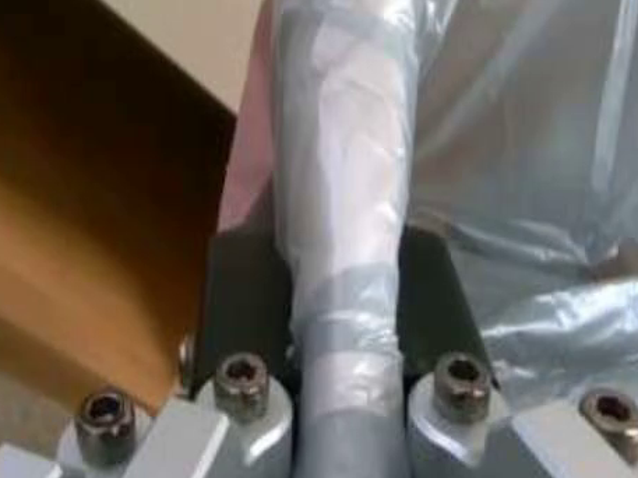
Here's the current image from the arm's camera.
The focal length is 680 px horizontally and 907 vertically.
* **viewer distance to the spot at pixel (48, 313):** 18.5 inches
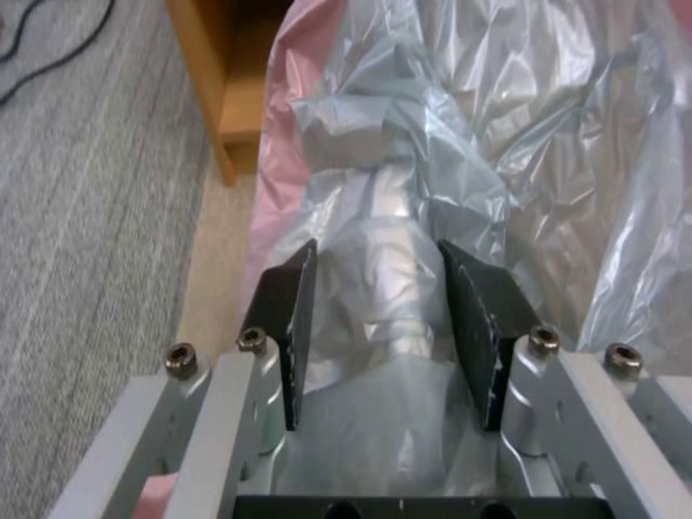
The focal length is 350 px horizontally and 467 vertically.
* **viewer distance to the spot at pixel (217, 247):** 17.3 inches
